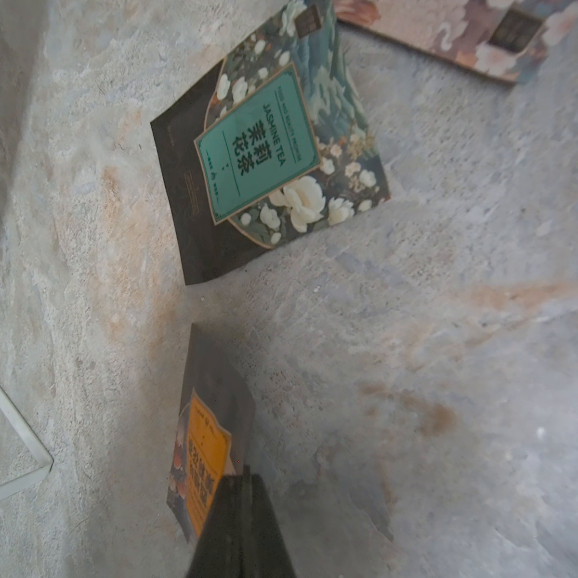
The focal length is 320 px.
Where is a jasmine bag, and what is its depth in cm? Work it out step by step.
Location: (259, 150)
Edges: (230, 52), (289, 241)
Apparent size = sqrt((289 - 230)^2 + (241 - 52)^2) = 198 px
Real size: about 7.8 cm
Depth = focal length * real size / apparent size = 320 * 7.8 / 198 = 12.6 cm
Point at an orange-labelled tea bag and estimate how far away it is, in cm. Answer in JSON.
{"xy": [202, 450], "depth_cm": 13.8}
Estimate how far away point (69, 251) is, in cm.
19.5
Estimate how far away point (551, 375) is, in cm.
9.1
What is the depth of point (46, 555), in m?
0.223
